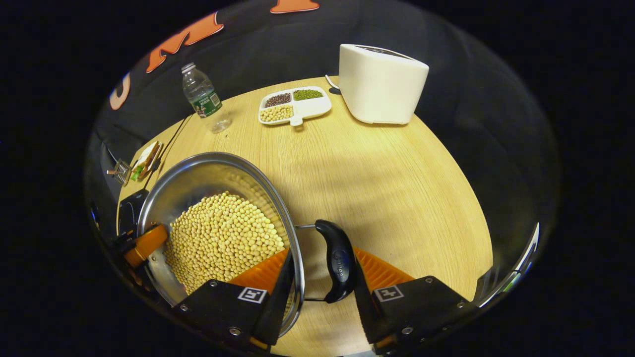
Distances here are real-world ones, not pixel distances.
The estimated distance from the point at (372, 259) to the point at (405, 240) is 75mm.
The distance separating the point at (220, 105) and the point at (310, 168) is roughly 249mm.
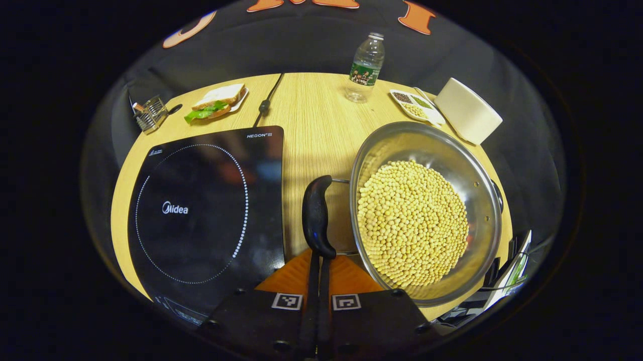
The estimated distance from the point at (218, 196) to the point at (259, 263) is 81mm.
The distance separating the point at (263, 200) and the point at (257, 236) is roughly 38mm.
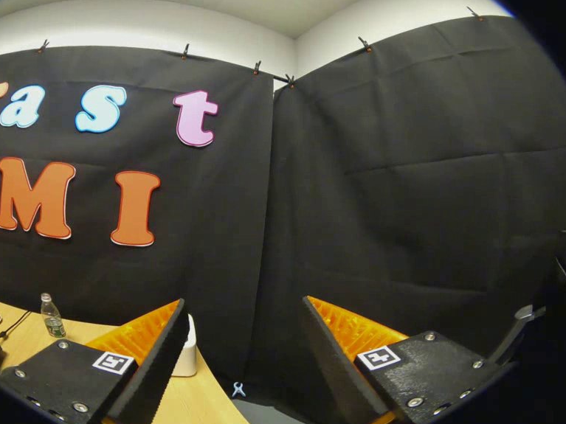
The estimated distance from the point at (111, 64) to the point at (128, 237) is 716mm.
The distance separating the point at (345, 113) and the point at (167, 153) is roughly 599mm.
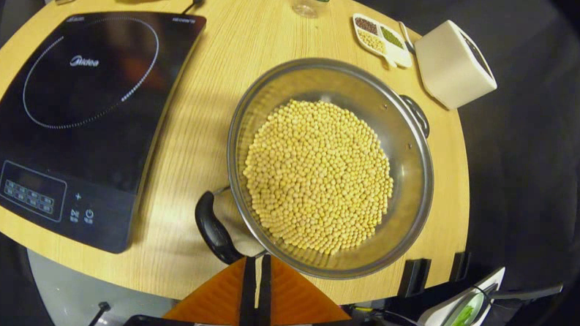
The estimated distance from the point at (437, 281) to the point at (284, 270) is 409mm.
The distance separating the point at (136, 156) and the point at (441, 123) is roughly 541mm.
